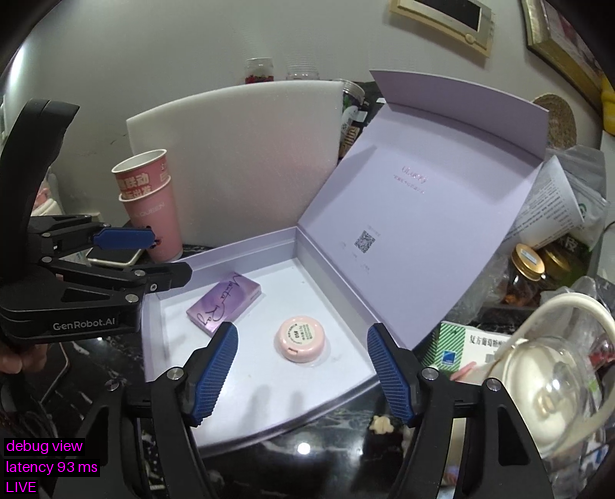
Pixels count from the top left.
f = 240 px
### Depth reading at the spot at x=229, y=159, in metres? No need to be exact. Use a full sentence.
From the lens, the spot at x=229, y=159 is about 0.28 metres away.

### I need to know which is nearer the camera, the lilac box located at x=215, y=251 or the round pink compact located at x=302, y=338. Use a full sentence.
Of the lilac box located at x=215, y=251 and the round pink compact located at x=302, y=338, the shallower in depth is the round pink compact.

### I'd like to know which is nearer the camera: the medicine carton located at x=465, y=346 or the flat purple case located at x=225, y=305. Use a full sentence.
Looking at the medicine carton located at x=465, y=346 and the flat purple case located at x=225, y=305, what sits nearer the lens is the medicine carton.

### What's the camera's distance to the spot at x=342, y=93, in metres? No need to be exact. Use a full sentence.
The z-distance from the camera to the spot at x=342, y=93 is 0.22 metres.

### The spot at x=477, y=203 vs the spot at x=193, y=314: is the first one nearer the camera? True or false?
True

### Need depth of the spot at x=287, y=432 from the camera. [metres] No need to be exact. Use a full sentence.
The spot at x=287, y=432 sits 0.18 metres from the camera.

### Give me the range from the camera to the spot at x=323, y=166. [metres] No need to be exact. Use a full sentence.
The camera sees the spot at x=323, y=166 at a depth of 0.29 metres.

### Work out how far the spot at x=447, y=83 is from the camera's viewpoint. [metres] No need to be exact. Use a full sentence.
The spot at x=447, y=83 appears at a camera distance of 0.15 metres.

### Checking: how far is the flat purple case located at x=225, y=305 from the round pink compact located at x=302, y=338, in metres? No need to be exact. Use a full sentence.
A straight line from the flat purple case located at x=225, y=305 to the round pink compact located at x=302, y=338 would be 0.10 metres long.

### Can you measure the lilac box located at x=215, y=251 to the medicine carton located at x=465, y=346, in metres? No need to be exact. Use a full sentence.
The lilac box located at x=215, y=251 and the medicine carton located at x=465, y=346 sit about 0.30 metres from each other.

